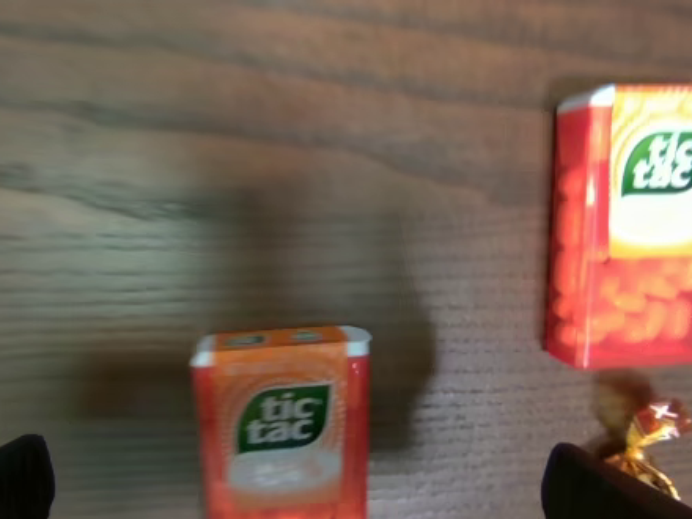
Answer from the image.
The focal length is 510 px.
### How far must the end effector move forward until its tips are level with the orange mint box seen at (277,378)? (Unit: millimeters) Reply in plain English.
Only counting the approach direction, the orange mint box seen at (277,378) is forward of the fingertip plane by 20 mm.

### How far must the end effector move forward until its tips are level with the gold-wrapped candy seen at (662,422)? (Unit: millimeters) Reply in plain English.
Only counting the approach direction, the gold-wrapped candy seen at (662,422) is forward of the fingertip plane by 38 mm.

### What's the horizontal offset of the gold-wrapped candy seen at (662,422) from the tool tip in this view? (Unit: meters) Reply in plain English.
The off-center distance of the gold-wrapped candy seen at (662,422) from the gripper centerline is 0.096 m to the right.

